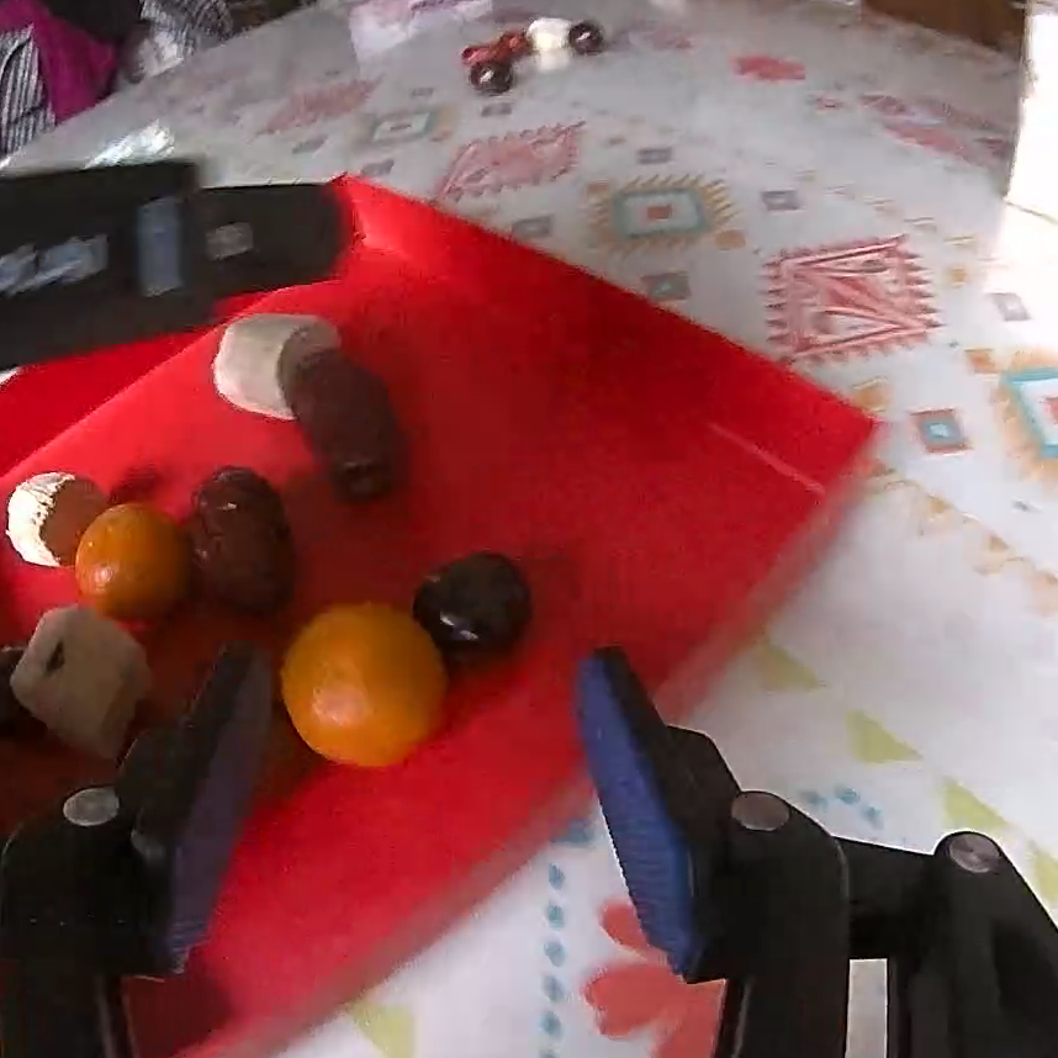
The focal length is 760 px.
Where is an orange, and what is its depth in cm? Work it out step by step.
Location: (364, 684)
Edges: (310, 620), (417, 747)
Size in the image = √((417 − 310)² + (747 − 620)²) = 166 px
Real size ≈ 3.4 cm
Depth = focal length × real size / size in the image = 760 × 3.4 / 166 = 15.6 cm
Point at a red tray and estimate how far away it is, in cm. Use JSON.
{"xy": [678, 405], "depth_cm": 21.3}
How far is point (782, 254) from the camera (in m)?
0.263
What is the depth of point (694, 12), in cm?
49.8
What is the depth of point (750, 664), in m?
0.162
